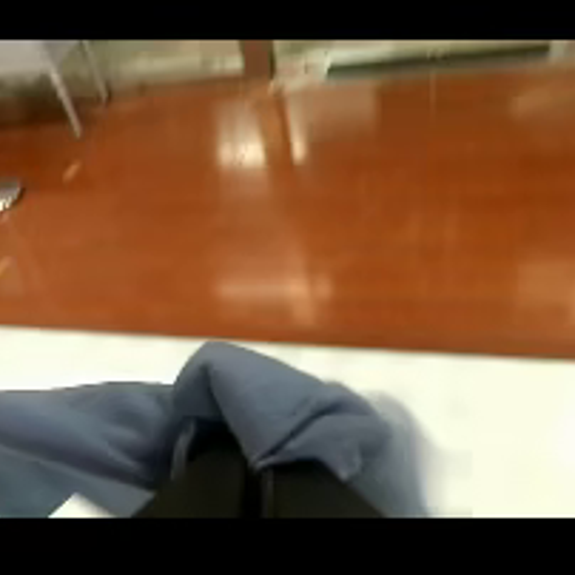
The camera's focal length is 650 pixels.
What depth would a depth sensor at the camera report for the point at (328, 132)?
1) 243 cm 2) 486 cm 3) 122 cm
3
what is distance of the point at (283, 66) to the camera
1) 24 cm 2) 143 cm 3) 44 cm 4) 79 cm
2
What distance separates the point at (516, 126) from the point at (334, 78)?
1) 40 cm 2) 60 cm
1
How far off is the point at (132, 183) from whoever took this picture?
1) 121 cm 2) 198 cm 3) 322 cm 4) 525 cm
1
How far apart are the point at (328, 132) and the point at (132, 183) in real space, point to point?
1) 53 cm 2) 38 cm
2
Assess if the point at (69, 271) is at a larger distance from the camera than the point at (334, 78).
1) Yes 2) No
2
In this picture, how far from the camera is the point at (431, 123)?
1) 26 cm 2) 118 cm 3) 55 cm
2
